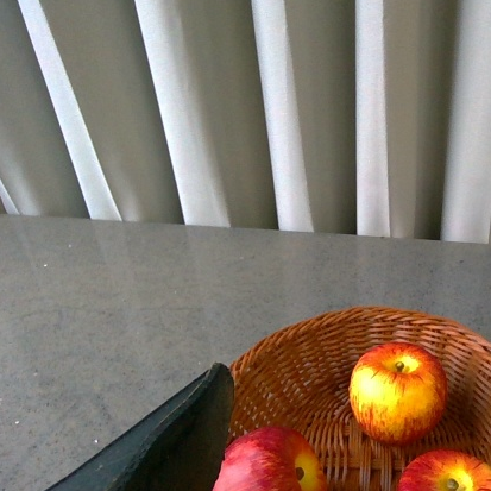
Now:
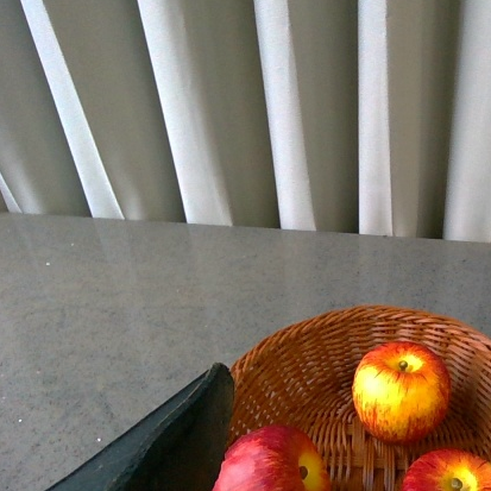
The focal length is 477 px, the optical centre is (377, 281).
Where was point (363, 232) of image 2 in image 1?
[361, 233]
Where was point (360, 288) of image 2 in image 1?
[358, 289]
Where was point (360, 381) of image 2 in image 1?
[357, 382]
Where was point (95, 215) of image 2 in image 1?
[93, 217]
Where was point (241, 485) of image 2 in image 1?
[238, 486]
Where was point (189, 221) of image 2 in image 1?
[187, 223]
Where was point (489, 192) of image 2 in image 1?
[486, 193]
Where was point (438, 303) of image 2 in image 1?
[435, 304]
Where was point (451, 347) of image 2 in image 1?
[447, 348]
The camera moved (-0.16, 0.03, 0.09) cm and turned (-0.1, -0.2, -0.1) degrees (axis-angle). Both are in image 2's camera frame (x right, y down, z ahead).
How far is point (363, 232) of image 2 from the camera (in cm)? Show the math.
Match in image 1: (361, 233)
Lens distortion: small
With the camera's turn undone = (361, 233) rotated by (0.1, 0.2, 0.1) degrees = (363, 232)
Disparity in x = 363 - 363 = 0 px, too small to triangulate
Depth by eye ≈ 71.9 cm
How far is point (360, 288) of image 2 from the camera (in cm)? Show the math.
Match in image 1: (358, 289)
Lens distortion: small
With the camera's turn undone = (358, 289) rotated by (0.1, 0.2, 0.1) degrees = (360, 288)
Disparity in x = 360 - 360 = 0 px, too small to triangulate
Depth by eye ≈ 58.4 cm
